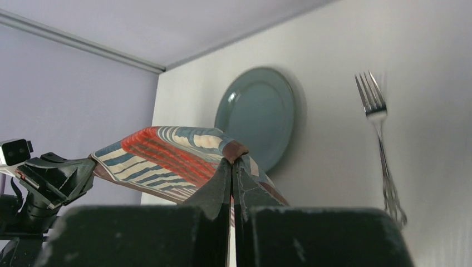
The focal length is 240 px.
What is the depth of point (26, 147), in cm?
44.2
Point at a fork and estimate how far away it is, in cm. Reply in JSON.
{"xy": [374, 103], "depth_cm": 32.6}
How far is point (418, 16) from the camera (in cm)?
30.2
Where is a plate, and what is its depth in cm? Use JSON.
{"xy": [254, 118], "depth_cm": 48.6}
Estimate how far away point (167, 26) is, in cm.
59.3
